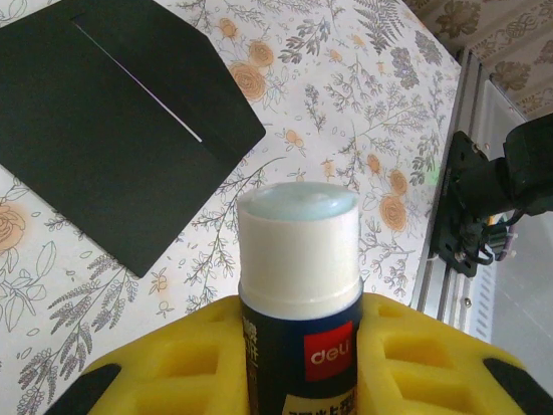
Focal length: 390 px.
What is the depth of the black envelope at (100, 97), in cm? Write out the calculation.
Actual size ~ 17.3 cm
Edges: (12, 25), (213, 191)
Apparent size = sqrt((213 - 12)**2 + (191 - 25)**2) = 261 px
Depth = focal length * actual size / apparent size = 390 * 17.3 / 261 = 25.9 cm
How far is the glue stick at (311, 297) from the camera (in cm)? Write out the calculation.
Actual size ~ 2.3 cm
Edges: (241, 299), (360, 297)
Apparent size = sqrt((360 - 241)**2 + (299 - 297)**2) = 119 px
Depth = focal length * actual size / apparent size = 390 * 2.3 / 119 = 7.5 cm
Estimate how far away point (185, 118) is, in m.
0.307
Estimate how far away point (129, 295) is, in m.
0.244
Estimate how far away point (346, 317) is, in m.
0.073
